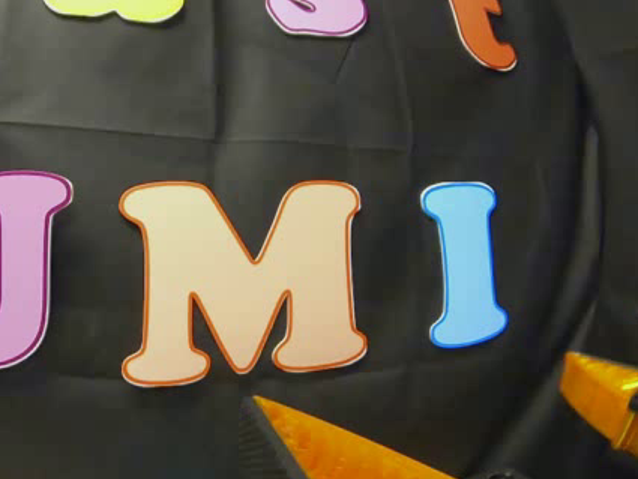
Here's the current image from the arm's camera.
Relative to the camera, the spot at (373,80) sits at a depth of 73.9 cm.
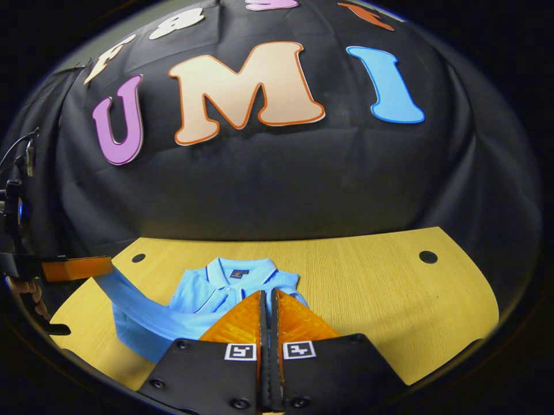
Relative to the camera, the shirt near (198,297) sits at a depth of 31.7 cm.
